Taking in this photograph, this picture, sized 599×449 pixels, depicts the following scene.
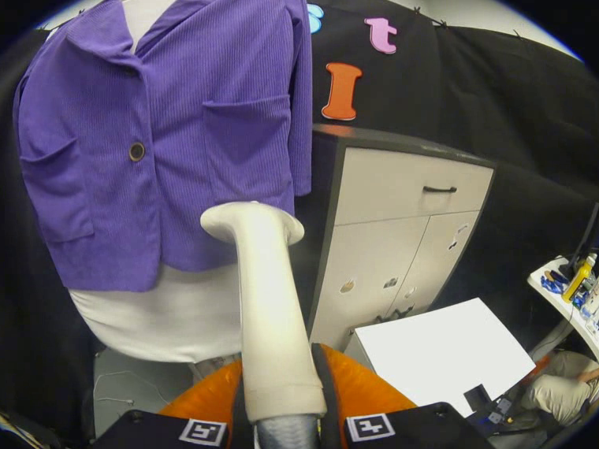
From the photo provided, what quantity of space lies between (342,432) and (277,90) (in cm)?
35.9

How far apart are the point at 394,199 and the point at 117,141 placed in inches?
18.27

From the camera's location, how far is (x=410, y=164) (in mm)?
445

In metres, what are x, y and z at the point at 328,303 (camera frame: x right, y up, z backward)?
(0.071, -0.218, -0.593)

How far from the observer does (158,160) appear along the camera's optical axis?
0.837 feet

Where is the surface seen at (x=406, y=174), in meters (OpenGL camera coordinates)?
(0.201, 0.113, -0.454)

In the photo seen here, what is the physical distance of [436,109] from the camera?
3.732 feet

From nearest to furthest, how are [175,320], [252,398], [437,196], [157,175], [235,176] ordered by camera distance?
[252,398], [157,175], [235,176], [175,320], [437,196]

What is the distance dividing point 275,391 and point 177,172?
0.273 meters

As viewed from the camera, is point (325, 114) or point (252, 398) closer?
point (252, 398)

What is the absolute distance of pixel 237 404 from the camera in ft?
0.250

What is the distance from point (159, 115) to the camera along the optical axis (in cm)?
23.9

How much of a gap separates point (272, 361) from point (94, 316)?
403 millimetres

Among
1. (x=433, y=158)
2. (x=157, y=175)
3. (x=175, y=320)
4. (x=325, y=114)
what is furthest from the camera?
(x=325, y=114)

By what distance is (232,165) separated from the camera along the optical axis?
11.69 inches

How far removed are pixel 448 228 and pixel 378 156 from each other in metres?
0.368

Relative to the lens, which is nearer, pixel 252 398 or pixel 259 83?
pixel 252 398

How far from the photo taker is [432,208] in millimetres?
539

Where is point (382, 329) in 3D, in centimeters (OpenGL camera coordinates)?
(23.2, -32.3, -62.4)

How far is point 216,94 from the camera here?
10.29 inches

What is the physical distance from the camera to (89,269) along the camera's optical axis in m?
0.269

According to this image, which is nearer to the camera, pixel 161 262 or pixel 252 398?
pixel 252 398

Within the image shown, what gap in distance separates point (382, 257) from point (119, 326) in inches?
22.21
